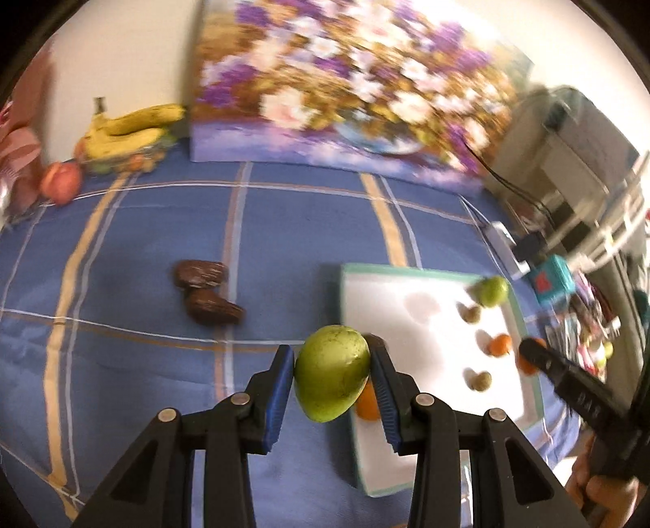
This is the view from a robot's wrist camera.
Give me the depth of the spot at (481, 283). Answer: From where the picture was taken, the spot at (481, 283) is about 12.6 inches away.
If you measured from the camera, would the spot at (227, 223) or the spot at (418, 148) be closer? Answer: Of the spot at (227, 223) and the spot at (418, 148), the one in front from the camera's view is the spot at (227, 223).
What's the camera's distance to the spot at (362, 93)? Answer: The picture puts the spot at (362, 93) at a depth of 11.8 inches.
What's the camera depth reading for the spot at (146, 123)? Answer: The depth of the spot at (146, 123) is 10.0 inches.
